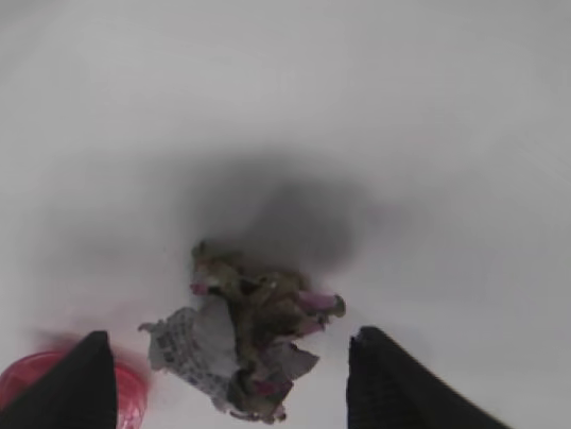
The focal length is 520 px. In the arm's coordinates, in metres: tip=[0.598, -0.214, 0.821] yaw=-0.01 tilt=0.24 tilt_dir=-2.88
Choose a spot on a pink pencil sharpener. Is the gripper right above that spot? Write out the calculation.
Pink pencil sharpener: pixel (131, 404)
Spot straight below the gripper: (228, 344)
Offset right in the image ≈ -0.032 m
Offset up in the image ≈ -0.037 m
Image right, in the arm's axes = (cos(yaw), sin(yaw)) = (cos(-0.01), sin(-0.01)) = (1.000, -0.010)
Image up, in the arm's axes = (-sin(yaw), cos(yaw)) = (0.010, 1.000)
Move = offset right × image right + offset up × image up = -0.032 × (1.000, -0.010) + (-0.037) × (0.010, 1.000) = (-0.032, -0.037) m
Target = tip + move = (0.598, -0.214) + (-0.032, -0.037) = (0.566, -0.251) m
Length of the move = √((-0.032)² + (-0.037)²) = 0.049 m
Lined up (within 0.02 m)? 0.049 ≥ 0.02, so no
